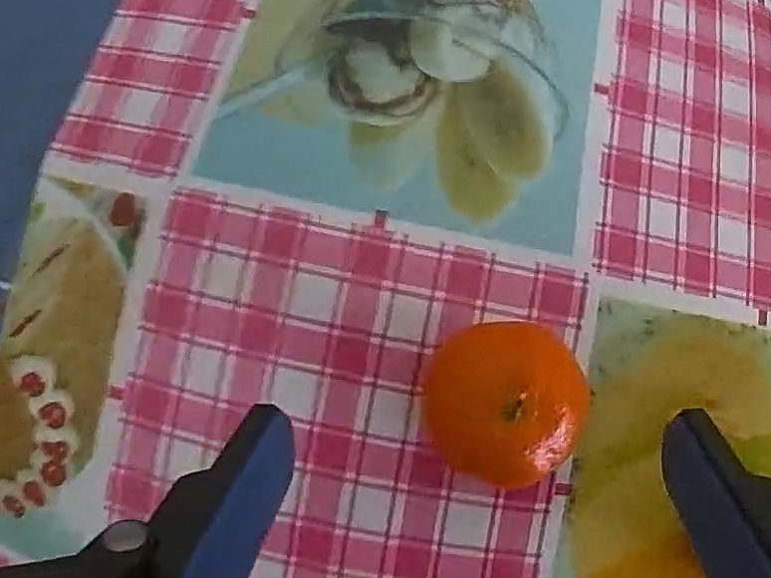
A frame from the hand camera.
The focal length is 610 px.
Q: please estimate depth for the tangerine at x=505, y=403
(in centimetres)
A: 13.1
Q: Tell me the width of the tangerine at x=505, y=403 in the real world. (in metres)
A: 0.041
